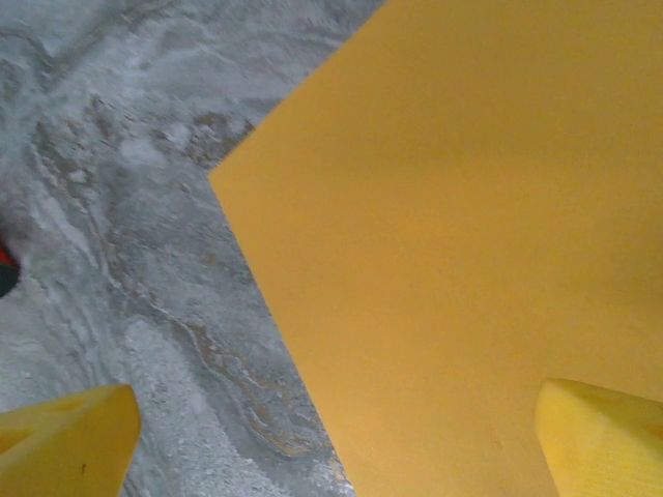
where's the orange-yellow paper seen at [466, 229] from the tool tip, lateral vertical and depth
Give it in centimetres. right: 4.4 centimetres, up: 2.0 centimetres and forward: 5.6 centimetres
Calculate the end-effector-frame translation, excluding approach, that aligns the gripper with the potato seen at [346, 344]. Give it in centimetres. can't see any potato
